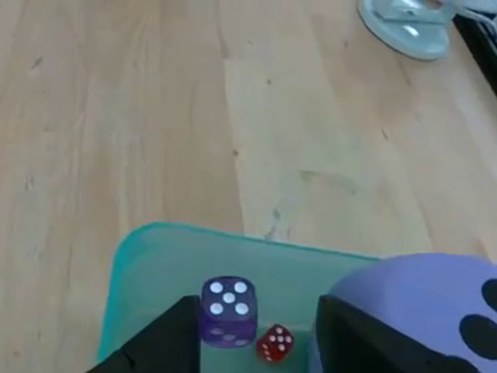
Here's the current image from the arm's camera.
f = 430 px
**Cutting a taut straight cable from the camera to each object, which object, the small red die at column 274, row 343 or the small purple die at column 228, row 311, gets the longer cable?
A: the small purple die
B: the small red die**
B

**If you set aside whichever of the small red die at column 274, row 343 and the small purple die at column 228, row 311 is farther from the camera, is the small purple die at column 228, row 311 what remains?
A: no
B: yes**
B

